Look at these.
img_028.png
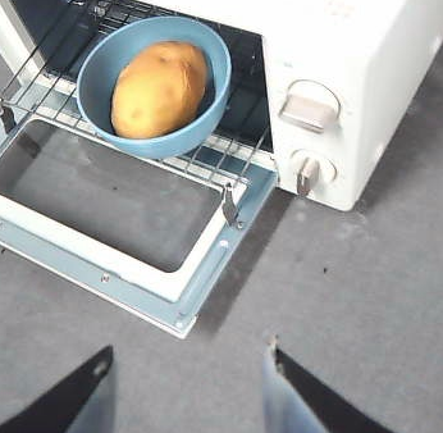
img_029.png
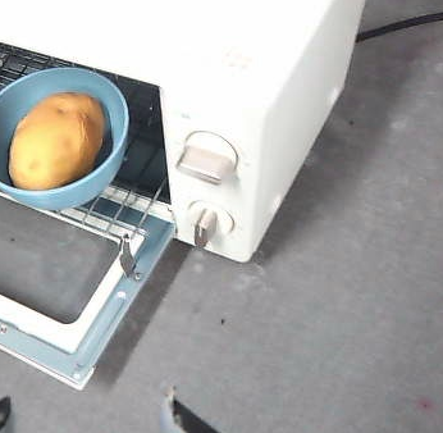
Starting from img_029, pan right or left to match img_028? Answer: left
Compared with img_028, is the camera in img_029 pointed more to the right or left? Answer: right
